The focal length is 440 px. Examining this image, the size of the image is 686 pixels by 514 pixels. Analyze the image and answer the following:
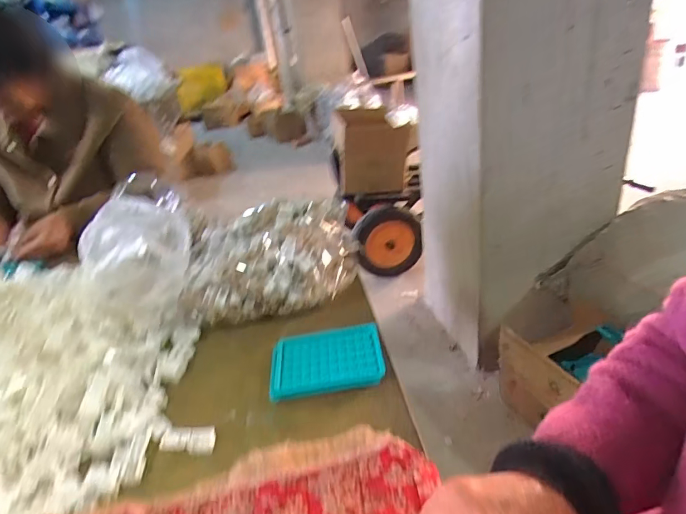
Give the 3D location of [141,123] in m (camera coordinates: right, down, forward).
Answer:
(-0.572, -0.380, 1.256)

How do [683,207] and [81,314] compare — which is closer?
[81,314]

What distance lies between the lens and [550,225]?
130.4 centimetres

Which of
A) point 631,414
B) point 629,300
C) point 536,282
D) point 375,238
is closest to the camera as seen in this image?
point 631,414

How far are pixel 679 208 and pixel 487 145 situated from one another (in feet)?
1.529

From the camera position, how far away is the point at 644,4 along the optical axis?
1003 mm

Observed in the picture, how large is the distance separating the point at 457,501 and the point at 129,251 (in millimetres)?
434

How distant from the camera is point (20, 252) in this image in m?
0.948

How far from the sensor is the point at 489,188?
1235 mm

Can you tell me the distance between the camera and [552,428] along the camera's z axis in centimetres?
29.6

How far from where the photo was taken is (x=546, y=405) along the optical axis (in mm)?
1099

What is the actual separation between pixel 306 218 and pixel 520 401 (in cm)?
85.2

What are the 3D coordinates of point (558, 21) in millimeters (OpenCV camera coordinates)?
(464, -505, 952)

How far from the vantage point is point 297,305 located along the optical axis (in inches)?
25.10

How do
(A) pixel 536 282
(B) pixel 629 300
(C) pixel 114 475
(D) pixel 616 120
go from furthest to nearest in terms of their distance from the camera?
(A) pixel 536 282 > (D) pixel 616 120 > (B) pixel 629 300 > (C) pixel 114 475

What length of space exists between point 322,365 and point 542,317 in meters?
1.020

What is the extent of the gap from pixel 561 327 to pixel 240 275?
1103 mm

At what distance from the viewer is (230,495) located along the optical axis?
402mm

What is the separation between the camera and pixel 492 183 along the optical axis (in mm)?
1227

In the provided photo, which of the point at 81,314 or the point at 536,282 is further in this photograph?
the point at 536,282

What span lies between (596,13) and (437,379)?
1049mm

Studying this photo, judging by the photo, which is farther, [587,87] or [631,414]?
[587,87]

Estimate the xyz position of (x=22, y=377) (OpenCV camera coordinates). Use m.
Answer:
(-0.370, 0.140, 0.510)
